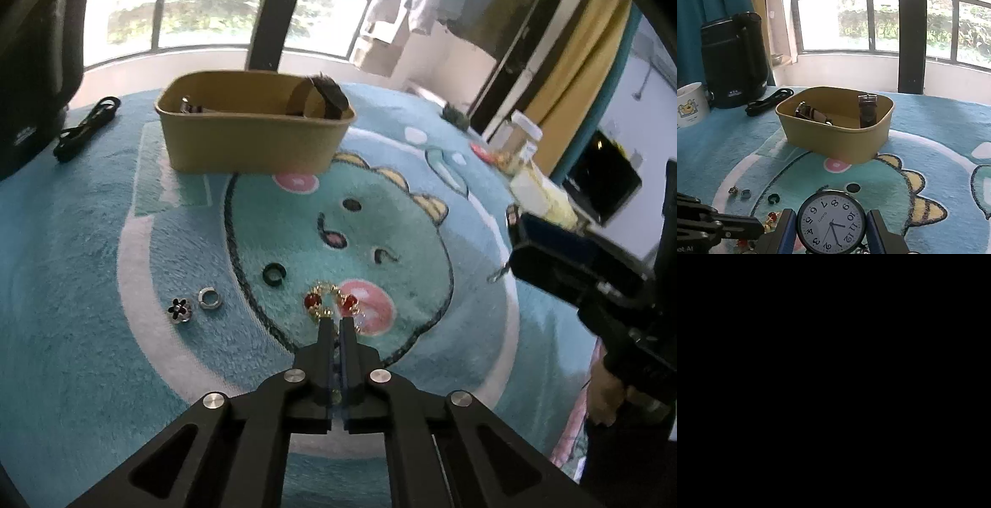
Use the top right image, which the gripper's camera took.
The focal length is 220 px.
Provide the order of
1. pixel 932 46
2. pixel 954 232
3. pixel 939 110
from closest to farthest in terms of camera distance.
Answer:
pixel 954 232
pixel 939 110
pixel 932 46

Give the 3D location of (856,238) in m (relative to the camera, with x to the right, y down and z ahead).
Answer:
(0.012, 0.058, 0.105)

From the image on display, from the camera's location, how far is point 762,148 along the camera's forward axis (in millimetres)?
325

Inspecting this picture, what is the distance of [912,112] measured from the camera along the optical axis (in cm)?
38.5

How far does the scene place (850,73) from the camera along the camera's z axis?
6.585 ft

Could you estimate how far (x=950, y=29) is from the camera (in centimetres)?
154.0

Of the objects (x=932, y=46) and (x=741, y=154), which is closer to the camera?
(x=741, y=154)

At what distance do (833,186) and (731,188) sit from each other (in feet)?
0.436

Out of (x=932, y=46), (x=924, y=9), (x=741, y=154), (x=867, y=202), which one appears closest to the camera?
(x=867, y=202)

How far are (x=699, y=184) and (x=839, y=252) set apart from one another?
25.1 cm

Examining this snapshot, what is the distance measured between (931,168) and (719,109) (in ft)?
1.581

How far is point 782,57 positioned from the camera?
1.195 metres

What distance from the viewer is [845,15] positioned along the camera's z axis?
1.837 m

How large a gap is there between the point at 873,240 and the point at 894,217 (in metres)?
0.117

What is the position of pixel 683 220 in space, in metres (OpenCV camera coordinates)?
(-0.111, 0.064, 0.121)

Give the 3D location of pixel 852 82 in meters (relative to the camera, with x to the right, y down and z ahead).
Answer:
(0.171, -0.422, 2.036)

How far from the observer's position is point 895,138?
31.5 cm

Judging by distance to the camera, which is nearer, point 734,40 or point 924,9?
point 734,40

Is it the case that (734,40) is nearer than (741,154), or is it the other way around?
(741,154)

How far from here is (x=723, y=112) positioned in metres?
0.468

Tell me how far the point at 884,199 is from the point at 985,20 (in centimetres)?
195.2

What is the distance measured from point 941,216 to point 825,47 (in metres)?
2.099

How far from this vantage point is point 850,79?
80.02 inches
